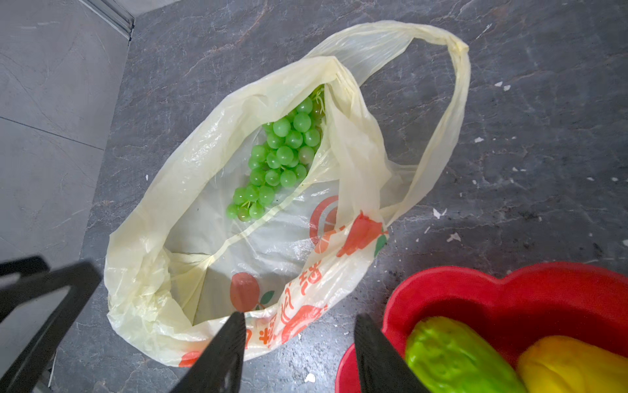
The straight-line distance between the gripper tips and the bag at pixel (193, 265) is 0.260 metres.
To reach the bumpy lime-green fruit at pixel (454, 362), the hand has to go right.
The bumpy lime-green fruit at pixel (454, 362) is at a depth of 0.147 metres.
Seen from the camera, the red plate at pixel (557, 298) lies at a depth of 0.155 metres.
Measured in the wrist cam image, the bumpy lime-green fruit at pixel (454, 362)'s vertical distance from the end effector's aim line is 0.071 metres down.
The left-right offset of the red plate at pixel (557, 298) with respect to the end effector is 0.182 metres to the right.
